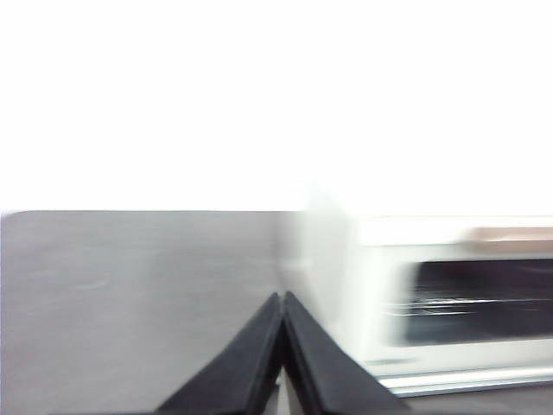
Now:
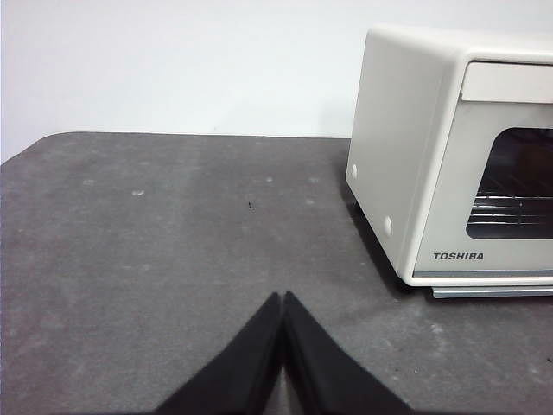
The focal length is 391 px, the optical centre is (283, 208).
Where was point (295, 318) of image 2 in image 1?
on the gripper
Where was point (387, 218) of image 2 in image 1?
hidden
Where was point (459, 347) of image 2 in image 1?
out of view
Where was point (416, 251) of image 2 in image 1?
hidden
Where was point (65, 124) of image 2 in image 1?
out of view
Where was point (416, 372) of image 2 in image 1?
out of view
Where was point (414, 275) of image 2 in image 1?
hidden
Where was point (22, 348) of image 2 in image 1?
out of view
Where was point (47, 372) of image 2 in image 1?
out of view
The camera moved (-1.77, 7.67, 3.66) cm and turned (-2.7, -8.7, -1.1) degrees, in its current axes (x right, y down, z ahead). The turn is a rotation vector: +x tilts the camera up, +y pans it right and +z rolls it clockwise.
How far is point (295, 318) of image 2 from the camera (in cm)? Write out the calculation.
Match in image 1: it moves with the camera, so can't triangulate
Estimated depth ≈ 10.0 cm
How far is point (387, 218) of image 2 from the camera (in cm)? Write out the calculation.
Match in image 1: hidden, so can't triangulate
Estimated depth ≈ 35.1 cm
